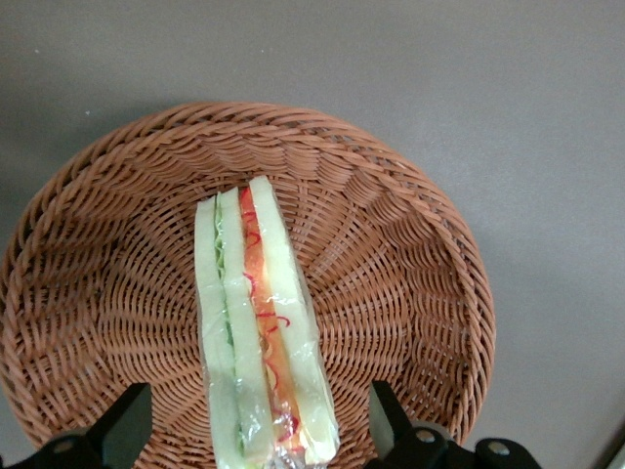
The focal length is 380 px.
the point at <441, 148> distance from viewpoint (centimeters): 24.9
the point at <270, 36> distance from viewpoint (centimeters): 22.8
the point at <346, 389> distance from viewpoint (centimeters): 27.5
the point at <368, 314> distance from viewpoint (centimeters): 25.9
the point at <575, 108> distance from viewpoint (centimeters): 24.8
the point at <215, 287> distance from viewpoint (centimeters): 18.6
